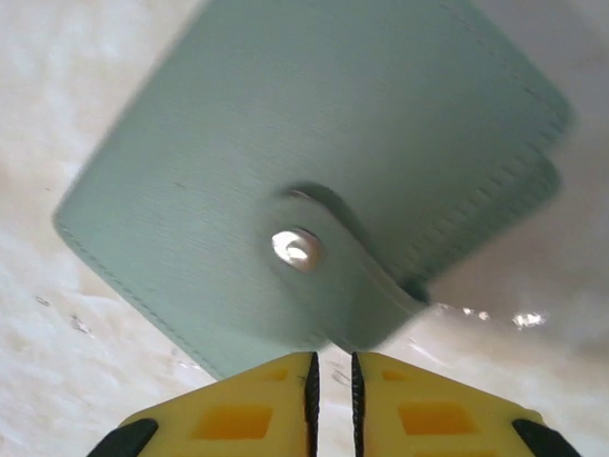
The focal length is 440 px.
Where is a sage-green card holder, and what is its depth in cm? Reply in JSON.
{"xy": [339, 106], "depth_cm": 8.6}
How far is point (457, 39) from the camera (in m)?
0.078
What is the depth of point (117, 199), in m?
0.106
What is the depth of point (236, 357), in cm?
11.1
